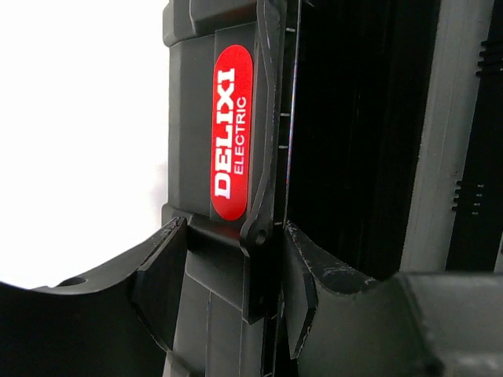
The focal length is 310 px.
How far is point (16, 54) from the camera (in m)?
0.270
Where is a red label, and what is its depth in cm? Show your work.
Pixel: (233, 75)
Endpoints: (227, 219), (234, 45)
Size in pixels = √((234 − 227)² + (219 − 45)²) = 174 px
Real size ≈ 7.6 cm
Distance = focal length × real size ÷ size in pixels = 310 × 7.6 ÷ 174 = 13.5 cm
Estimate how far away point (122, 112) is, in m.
0.302
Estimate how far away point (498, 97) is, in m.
0.227
